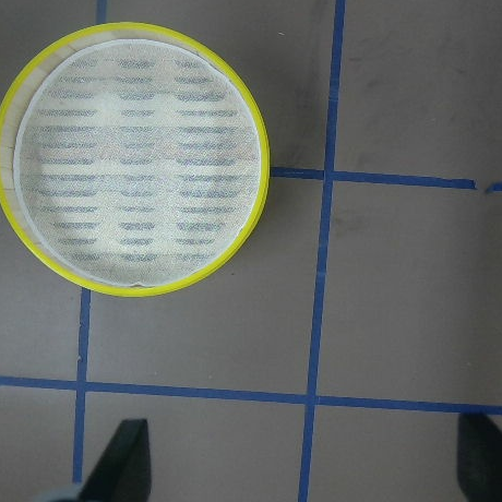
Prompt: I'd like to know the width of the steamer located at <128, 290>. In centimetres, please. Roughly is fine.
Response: It's about 23 centimetres across.

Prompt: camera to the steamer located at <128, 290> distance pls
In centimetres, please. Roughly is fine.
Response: The steamer located at <128, 290> sits about 43 centimetres away.

